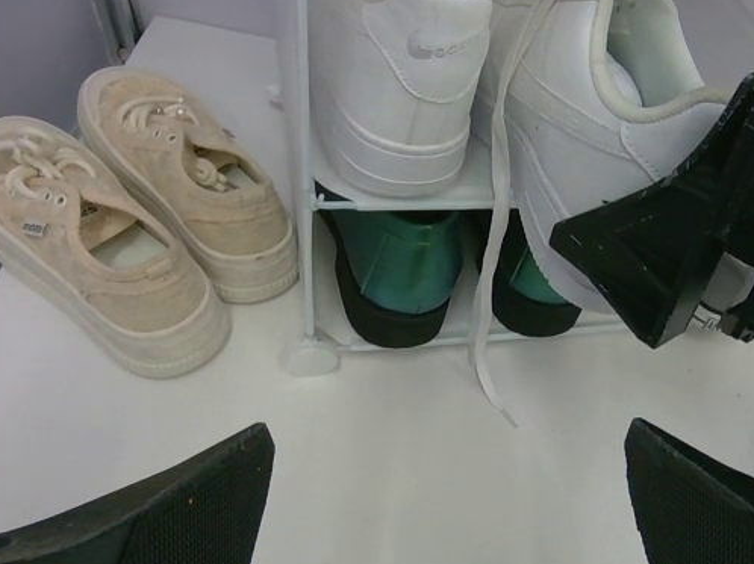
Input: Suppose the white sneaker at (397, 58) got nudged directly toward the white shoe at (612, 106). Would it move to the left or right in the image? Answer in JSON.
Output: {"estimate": "right"}
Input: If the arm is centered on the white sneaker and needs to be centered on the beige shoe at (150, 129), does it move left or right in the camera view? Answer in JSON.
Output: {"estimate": "left"}
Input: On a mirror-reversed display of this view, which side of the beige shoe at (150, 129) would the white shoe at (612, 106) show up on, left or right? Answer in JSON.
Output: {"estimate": "left"}
